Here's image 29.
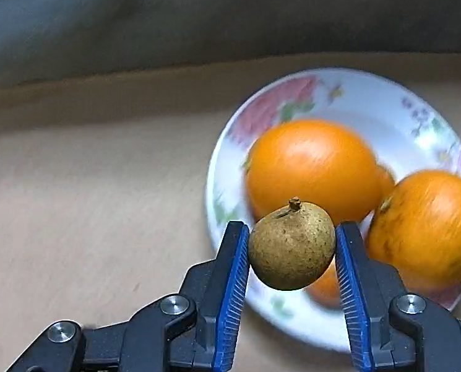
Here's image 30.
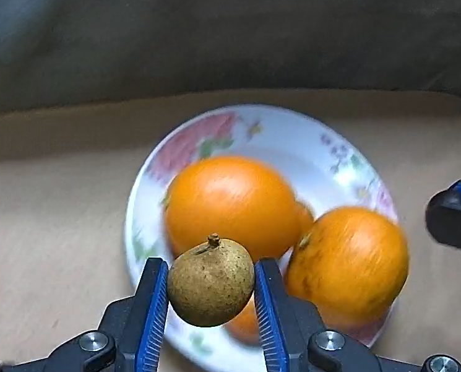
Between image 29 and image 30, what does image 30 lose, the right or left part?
left
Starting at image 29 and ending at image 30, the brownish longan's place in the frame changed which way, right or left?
left
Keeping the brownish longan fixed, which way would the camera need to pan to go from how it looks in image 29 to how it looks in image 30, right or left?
right
